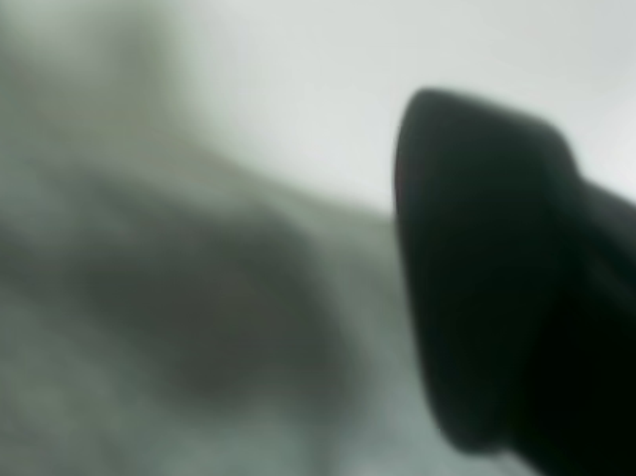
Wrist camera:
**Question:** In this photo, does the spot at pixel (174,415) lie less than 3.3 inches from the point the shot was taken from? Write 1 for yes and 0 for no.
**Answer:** 0

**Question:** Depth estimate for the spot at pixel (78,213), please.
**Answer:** 6.8 inches

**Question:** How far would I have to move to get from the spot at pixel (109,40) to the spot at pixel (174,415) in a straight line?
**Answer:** 3.2 inches

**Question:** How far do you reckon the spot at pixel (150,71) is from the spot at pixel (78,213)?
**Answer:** 1.4 inches

